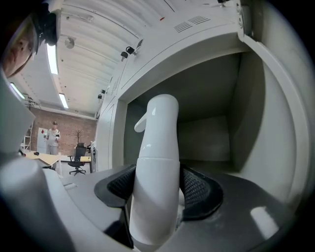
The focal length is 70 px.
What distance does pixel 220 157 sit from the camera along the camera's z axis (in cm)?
29.3

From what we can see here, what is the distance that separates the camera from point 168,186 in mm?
64

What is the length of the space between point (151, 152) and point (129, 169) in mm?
34

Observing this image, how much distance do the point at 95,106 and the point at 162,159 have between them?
3.860 metres

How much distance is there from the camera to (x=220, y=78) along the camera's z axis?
112mm

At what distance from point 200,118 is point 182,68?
1.162 ft

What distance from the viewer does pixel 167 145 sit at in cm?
7.4

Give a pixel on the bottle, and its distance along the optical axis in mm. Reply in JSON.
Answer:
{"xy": [157, 167], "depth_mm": 67}

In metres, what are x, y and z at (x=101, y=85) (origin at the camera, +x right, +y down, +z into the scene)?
(-1.611, -1.195, 1.690)

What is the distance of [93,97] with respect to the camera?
208.1cm

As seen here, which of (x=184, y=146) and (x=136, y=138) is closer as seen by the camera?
(x=136, y=138)

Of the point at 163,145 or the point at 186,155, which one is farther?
the point at 186,155

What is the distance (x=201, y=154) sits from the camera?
367 millimetres

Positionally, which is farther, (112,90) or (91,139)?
(91,139)

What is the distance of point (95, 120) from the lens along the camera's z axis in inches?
127.70

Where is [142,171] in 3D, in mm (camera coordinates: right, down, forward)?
(-16, 47, 71)

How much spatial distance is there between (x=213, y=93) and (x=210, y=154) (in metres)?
0.316

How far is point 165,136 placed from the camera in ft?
0.248
